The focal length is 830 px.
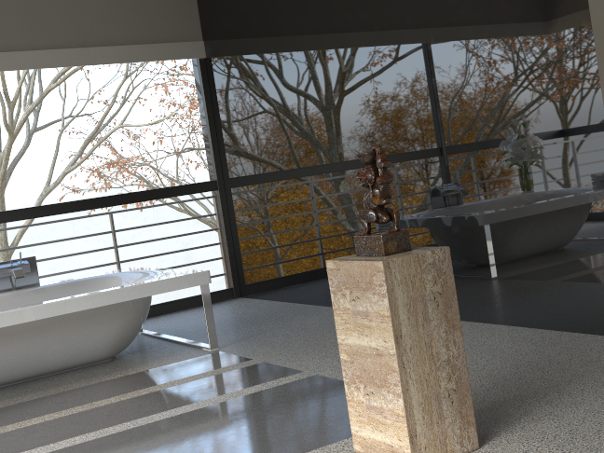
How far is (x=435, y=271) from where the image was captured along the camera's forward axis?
2.82 metres

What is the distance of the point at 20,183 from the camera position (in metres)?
8.05

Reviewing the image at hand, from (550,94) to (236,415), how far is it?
223cm

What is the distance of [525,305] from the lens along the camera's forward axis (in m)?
4.64

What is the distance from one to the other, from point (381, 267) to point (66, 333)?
9.41 ft

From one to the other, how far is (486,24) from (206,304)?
7.70 ft

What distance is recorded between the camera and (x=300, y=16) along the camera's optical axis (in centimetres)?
598

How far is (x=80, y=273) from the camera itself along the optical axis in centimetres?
827

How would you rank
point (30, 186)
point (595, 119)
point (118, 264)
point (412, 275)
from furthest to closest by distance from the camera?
1. point (118, 264)
2. point (30, 186)
3. point (595, 119)
4. point (412, 275)

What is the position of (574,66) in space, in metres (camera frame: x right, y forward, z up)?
(1.32, 4.11, 0.78)

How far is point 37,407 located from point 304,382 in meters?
1.44

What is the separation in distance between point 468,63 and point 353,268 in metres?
2.26

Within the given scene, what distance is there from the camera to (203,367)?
4757 millimetres

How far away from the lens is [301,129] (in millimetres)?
6207

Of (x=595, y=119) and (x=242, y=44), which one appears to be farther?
(x=242, y=44)

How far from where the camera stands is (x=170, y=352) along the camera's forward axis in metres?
5.34

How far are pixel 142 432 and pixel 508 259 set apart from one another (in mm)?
2242

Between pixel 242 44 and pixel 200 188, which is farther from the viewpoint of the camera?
pixel 200 188

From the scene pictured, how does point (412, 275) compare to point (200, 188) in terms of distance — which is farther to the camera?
point (200, 188)

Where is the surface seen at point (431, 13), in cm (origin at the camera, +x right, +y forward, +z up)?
(75, 486, 125)

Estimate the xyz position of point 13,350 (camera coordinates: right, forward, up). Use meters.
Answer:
(-1.71, 4.81, -0.74)

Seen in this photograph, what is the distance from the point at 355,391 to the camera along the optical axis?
2.95 meters

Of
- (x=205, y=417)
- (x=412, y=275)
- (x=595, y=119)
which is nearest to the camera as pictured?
(x=412, y=275)
